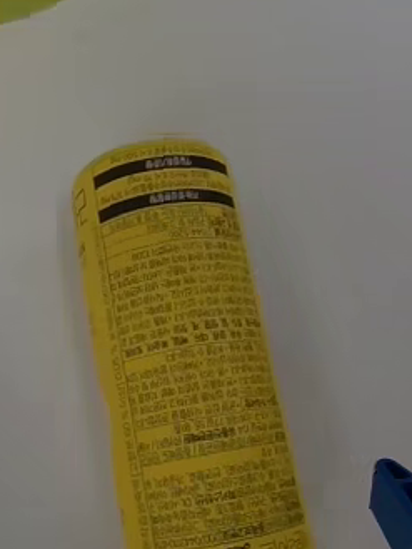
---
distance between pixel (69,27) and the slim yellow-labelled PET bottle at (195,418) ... 0.21m
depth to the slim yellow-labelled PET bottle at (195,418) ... 0.21m
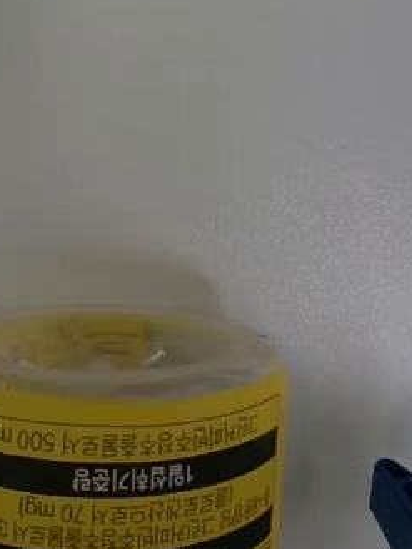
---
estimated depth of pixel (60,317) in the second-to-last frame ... 0.28m
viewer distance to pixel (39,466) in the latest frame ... 0.08m
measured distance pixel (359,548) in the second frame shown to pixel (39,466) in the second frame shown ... 0.09m
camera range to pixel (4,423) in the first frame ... 0.26m
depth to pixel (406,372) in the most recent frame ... 0.14m
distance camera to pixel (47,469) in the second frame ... 0.08m
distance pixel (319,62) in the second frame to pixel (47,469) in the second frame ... 0.10m
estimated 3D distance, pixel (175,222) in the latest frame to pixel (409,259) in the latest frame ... 0.05m
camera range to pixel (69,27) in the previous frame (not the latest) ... 0.32m
